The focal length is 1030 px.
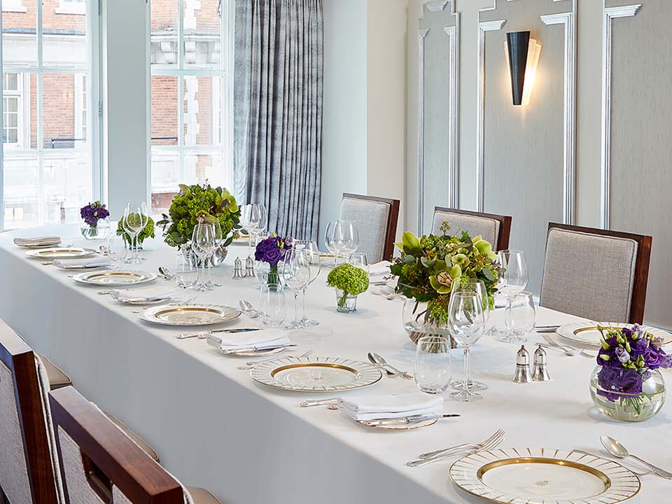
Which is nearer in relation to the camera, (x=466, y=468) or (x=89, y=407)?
(x=89, y=407)

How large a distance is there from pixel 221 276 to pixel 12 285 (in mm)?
1048

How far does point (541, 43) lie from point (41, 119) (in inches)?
120

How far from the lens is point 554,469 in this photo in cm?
165

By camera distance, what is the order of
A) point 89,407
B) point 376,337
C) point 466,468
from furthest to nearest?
point 376,337 → point 466,468 → point 89,407

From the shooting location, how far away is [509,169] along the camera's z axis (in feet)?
19.5

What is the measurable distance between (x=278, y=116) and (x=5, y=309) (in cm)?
297

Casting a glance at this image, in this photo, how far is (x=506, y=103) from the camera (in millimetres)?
5947

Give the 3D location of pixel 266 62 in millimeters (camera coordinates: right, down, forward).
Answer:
(-462, -1252, 6781)

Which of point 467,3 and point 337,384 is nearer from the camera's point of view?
point 337,384

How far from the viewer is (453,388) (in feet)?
6.96

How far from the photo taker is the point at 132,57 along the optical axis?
642cm

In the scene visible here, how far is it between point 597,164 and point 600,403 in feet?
11.8

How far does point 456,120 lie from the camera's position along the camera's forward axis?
632 cm

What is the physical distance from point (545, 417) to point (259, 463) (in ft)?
1.86

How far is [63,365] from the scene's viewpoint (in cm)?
348

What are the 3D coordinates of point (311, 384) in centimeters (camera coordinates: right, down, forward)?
(-5, 28, 216)

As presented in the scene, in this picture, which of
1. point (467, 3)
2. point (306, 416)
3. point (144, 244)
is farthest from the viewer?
point (467, 3)

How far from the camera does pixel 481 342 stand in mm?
2615

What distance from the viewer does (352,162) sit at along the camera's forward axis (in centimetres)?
683

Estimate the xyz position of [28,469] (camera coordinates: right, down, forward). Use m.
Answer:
(-0.48, 0.34, 1.57)

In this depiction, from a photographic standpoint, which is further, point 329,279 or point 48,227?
point 48,227

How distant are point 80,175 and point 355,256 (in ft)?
11.8
